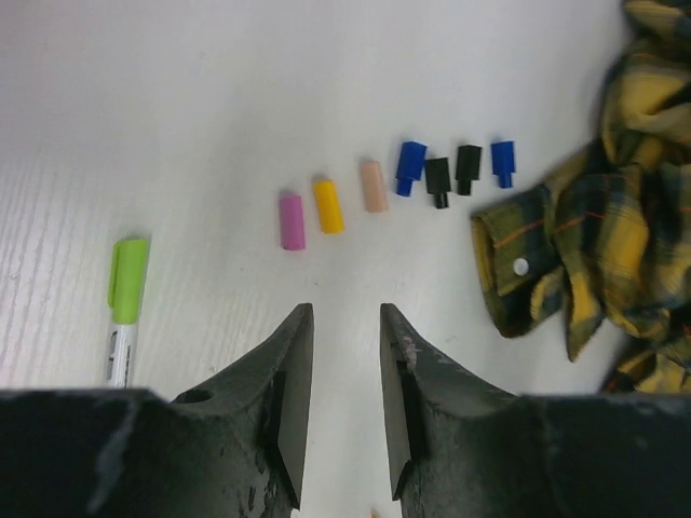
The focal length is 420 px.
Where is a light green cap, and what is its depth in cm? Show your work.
Location: (127, 264)
Edge pixels: (122, 322), (131, 240)
Size in the image = √((131 - 122)² + (322 - 240)²) = 82 px
Physical size ≈ 4.0 cm
Depth = focal length · physical size / size in the image = 420 · 4.0 / 82 = 20.5 cm
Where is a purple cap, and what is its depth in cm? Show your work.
Location: (292, 204)
Edge pixels: (290, 194), (293, 249)
Size in the image = √((293 - 290)² + (249 - 194)²) = 55 px
Physical size ≈ 3.0 cm
Depth = focal length · physical size / size in the image = 420 · 3.0 / 55 = 22.9 cm
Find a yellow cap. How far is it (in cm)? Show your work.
Location: (325, 189)
Edge pixels: (322, 180), (333, 232)
Size in the image = √((333 - 322)² + (232 - 180)²) = 53 px
Physical size ≈ 3.0 cm
Depth = focal length · physical size / size in the image = 420 · 3.0 / 53 = 23.8 cm
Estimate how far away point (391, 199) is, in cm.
26.9
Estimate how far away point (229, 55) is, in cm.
21.6
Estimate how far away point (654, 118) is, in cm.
29.7
